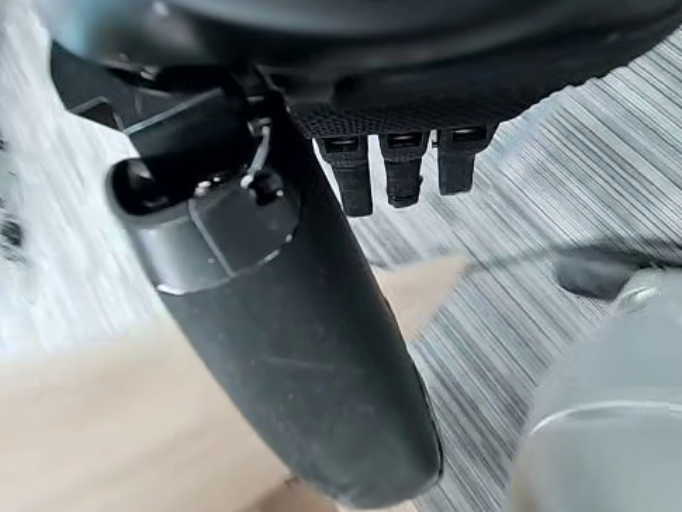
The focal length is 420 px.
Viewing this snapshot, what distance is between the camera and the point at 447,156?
14.2 cm

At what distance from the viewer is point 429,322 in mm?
676

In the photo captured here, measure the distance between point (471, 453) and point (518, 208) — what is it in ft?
1.233

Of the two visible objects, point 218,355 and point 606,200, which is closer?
point 218,355

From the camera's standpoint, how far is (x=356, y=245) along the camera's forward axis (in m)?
0.069

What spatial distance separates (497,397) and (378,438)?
617 millimetres

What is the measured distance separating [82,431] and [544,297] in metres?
0.532

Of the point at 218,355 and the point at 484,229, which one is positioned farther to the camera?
the point at 484,229

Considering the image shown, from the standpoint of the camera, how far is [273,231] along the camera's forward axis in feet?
0.183

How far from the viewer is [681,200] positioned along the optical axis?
18.49 inches

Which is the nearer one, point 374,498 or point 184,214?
point 184,214

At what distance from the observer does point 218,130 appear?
0.056m

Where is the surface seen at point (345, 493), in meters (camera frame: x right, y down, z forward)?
(0.001, 0.042, 0.077)

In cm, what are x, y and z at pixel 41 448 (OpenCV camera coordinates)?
(-14.9, 9.6, 22.1)

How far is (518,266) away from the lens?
0.585 meters

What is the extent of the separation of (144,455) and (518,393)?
1.623 ft

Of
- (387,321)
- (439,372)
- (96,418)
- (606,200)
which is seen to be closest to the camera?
(387,321)

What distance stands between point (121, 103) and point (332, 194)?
31 millimetres

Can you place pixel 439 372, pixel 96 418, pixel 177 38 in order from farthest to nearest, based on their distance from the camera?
pixel 439 372, pixel 96 418, pixel 177 38

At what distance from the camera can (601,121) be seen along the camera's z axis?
0.503 meters

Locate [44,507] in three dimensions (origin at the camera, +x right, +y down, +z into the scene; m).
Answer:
(-0.169, 0.143, 0.253)

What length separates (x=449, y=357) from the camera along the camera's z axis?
0.662 meters
